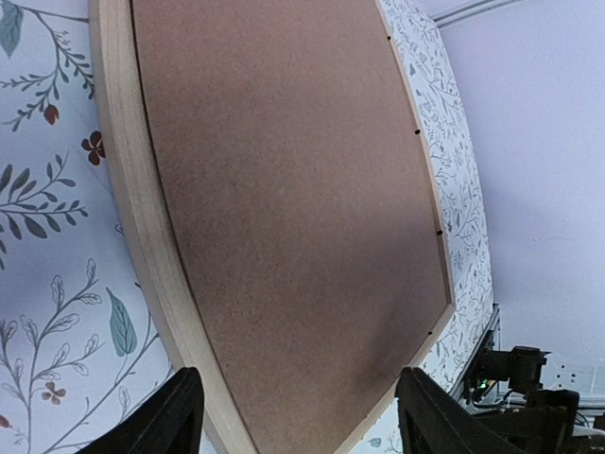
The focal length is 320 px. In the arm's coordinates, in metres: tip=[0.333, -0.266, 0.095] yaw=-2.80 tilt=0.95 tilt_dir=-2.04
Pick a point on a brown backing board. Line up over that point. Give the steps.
Brown backing board: at (133, 174)
Spot straight below the gripper: (197, 345)
Gap right in the image ~ -0.035 m
Gap up in the image ~ 0.078 m
Image right, in the arm's axes = (cos(yaw), sin(yaw)) = (cos(-2.80), sin(-2.80)) = (-0.942, -0.335)
Image up, in the arm's axes = (-sin(yaw), cos(yaw)) = (0.335, -0.942)
Move = gap right * image right + gap up * image up = -0.035 * (-0.942, -0.335) + 0.078 * (0.335, -0.942) = (0.059, -0.062) m
Goal = tip + move = (0.333, -0.266) + (0.059, -0.062) = (0.392, -0.328) m
Length of the move = sqrt(0.059**2 + (-0.062)**2) = 0.086 m
Lined up to begin with (within 0.02 m)? 0.086 >= 0.02, so no
